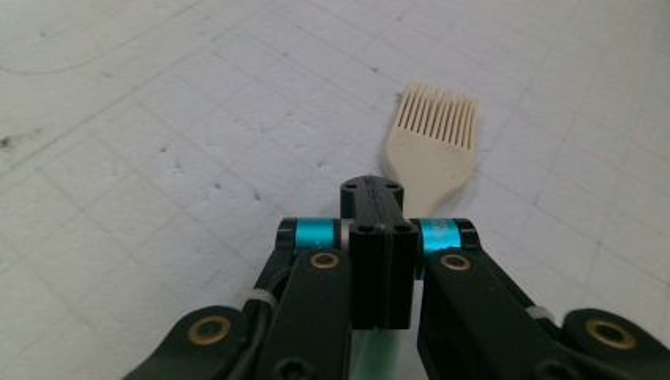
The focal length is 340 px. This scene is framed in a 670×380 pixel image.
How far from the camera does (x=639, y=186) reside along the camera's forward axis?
0.135m

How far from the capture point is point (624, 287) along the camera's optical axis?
11.3 cm

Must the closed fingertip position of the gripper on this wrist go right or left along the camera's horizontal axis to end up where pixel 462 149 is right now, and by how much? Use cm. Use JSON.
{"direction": "right", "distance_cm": 4.0}

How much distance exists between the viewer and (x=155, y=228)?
0.108 meters

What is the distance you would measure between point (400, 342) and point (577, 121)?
129 mm

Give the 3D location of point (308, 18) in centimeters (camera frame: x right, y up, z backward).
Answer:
(-1.3, 8.4, -16.8)

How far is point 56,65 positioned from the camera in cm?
13.8

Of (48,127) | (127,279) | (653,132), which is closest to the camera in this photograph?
(127,279)

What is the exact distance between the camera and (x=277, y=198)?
0.117 metres

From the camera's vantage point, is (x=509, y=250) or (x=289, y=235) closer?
(x=289, y=235)

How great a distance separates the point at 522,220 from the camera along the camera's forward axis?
122mm

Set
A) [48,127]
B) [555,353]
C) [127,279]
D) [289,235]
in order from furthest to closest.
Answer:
[48,127]
[127,279]
[289,235]
[555,353]

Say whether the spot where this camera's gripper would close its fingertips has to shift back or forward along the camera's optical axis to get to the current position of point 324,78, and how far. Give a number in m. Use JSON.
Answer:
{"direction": "forward", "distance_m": 0.035}

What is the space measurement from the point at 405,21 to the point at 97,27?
0.144 metres

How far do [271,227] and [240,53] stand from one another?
0.280ft

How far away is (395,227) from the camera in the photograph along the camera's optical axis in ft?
0.239

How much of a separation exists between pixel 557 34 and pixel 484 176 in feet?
0.365

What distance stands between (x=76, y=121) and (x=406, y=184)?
12.2cm

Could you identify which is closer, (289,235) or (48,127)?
(289,235)

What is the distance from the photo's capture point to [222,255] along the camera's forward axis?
4.17 inches

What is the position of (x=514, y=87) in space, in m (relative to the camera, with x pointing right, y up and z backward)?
(0.082, 0.047, -0.157)

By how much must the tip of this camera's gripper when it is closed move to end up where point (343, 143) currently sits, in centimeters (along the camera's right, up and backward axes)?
(-0.6, 2.5, -1.8)

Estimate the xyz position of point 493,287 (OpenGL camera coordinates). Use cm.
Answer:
(2.7, -1.7, -5.9)

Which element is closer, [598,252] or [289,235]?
[289,235]

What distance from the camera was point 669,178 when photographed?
138 mm

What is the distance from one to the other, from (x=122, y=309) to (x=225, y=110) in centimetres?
7.7

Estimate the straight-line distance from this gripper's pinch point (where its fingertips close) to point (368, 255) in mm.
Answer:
44
